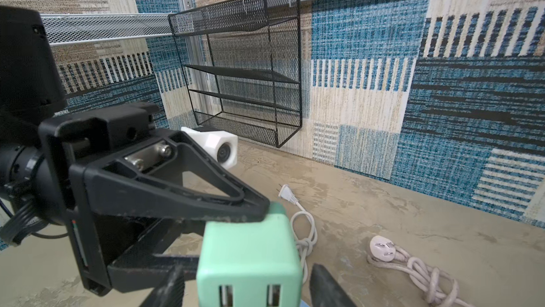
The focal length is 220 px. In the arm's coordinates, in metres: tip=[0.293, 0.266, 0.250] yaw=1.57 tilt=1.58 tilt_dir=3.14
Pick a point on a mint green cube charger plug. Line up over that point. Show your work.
Mint green cube charger plug: at (250, 276)
Where the gripper would land: (245, 280)
Error right in the picture: about 0.003 m
Error up in the picture: about -0.009 m
Picture right, in the arm's axes = (cos(yaw), sin(yaw)) = (cos(1.57), sin(1.57)) = (0.001, 1.000)
Picture up, in the arm's axes = (-sin(yaw), cos(yaw)) = (-1.000, 0.001)
Move = error right * picture right + error up * picture up = 0.003 * (0.001, 1.000) + (-0.009) * (-1.000, 0.001) = (0.009, 0.003) m
New position = tip + move = (0.293, 0.266) + (0.009, 0.003) = (0.302, 0.269) m
Distance to move = sqrt(0.009^2 + 0.003^2) = 0.009 m
Lined up before moving (within 0.02 m)? 0.009 < 0.02, so yes
